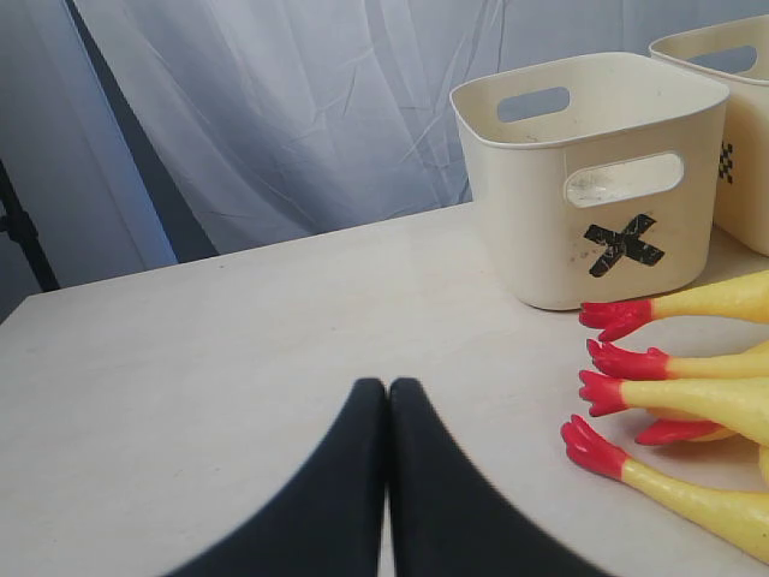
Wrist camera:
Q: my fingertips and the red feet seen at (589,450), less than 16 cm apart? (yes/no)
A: no
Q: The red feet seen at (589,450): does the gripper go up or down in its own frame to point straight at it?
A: down
